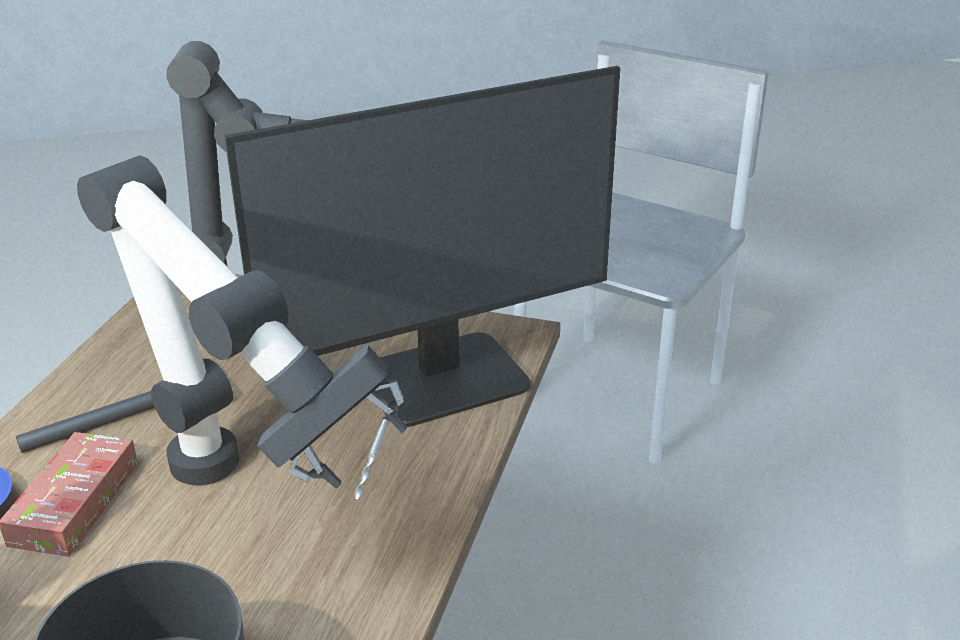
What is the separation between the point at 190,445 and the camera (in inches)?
55.16

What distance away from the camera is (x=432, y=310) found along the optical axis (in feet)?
5.036

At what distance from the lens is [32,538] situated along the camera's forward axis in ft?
4.274

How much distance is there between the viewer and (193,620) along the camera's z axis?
118.0 cm

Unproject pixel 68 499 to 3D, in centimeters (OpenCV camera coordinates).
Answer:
(-50.6, 22.1, 133.3)

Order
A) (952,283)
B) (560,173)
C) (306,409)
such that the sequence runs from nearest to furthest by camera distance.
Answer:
(306,409)
(560,173)
(952,283)

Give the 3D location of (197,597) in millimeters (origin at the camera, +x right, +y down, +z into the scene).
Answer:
(-302, 297, 1158)

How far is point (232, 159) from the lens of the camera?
1294 mm

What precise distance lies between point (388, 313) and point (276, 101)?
3131 millimetres

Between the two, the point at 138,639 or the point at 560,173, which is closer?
the point at 138,639

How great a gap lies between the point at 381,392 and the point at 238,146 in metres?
0.444

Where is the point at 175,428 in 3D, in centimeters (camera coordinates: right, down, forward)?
(-38.6, 13.8, 137.5)

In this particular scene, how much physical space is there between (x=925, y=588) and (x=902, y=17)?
11.037 ft

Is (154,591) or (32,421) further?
(32,421)

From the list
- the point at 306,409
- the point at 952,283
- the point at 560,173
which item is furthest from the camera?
the point at 952,283

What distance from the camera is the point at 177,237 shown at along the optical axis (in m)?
1.184

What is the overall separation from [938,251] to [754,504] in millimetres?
1453

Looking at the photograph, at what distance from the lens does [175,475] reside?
1416 millimetres

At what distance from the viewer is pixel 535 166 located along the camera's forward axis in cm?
149.2

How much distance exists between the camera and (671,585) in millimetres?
2261

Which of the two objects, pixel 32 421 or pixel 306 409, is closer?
pixel 306 409

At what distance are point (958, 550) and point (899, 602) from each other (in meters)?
0.229

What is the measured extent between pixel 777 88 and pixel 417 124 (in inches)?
144.83
